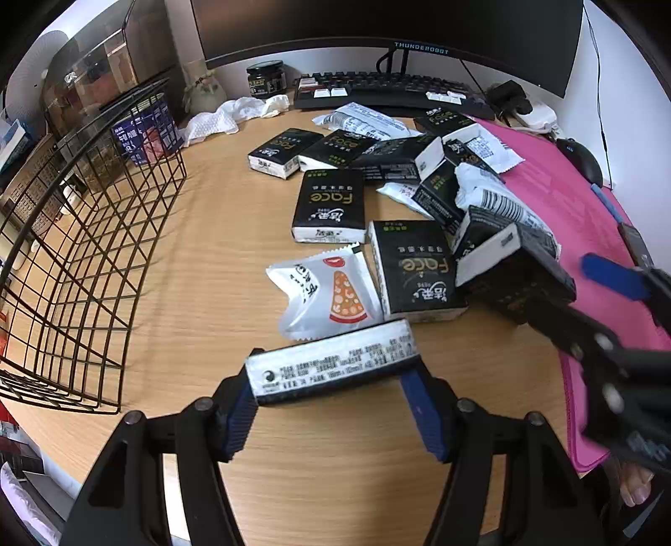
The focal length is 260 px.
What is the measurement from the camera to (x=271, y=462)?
10.6cm

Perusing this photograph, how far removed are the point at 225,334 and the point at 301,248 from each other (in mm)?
74

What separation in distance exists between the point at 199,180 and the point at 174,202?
3.5cm

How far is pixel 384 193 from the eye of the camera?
0.18 metres

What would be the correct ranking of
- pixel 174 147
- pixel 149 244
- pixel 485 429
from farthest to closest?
1. pixel 174 147
2. pixel 149 244
3. pixel 485 429

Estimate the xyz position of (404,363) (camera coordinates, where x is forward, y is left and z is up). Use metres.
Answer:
(0.088, -0.026, -0.028)

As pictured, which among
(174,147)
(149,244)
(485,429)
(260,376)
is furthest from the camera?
(174,147)

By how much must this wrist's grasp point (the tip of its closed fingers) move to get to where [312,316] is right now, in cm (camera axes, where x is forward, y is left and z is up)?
(0.2, 1.0, 1.9)

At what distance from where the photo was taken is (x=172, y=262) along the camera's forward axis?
0.17 metres

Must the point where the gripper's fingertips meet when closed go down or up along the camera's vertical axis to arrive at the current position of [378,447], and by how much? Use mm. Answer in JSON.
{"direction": "down", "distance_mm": 46}

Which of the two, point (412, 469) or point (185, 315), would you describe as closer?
point (412, 469)

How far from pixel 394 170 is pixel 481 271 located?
0.10 meters

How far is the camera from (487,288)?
0.374 ft

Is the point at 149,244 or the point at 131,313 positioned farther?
the point at 149,244

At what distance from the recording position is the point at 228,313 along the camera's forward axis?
0.489ft

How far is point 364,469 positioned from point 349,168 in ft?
0.66

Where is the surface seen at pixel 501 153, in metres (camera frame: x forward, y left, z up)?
(0.189, -0.167, 0.130)

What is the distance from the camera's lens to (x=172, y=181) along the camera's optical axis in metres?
0.23

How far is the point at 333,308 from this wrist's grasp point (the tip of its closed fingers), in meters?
0.02

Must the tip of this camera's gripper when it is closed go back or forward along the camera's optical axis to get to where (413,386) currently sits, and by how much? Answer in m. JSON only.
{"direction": "back", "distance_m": 0.035}

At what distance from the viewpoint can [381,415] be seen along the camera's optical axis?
0.12 metres

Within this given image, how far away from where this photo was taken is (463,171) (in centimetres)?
13.9

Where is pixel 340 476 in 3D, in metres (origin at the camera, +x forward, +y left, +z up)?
(0.102, -0.004, -0.094)

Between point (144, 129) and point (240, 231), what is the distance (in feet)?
0.71

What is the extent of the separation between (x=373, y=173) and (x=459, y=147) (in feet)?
0.29

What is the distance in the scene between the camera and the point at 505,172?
0.21m

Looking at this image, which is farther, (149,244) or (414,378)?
(149,244)
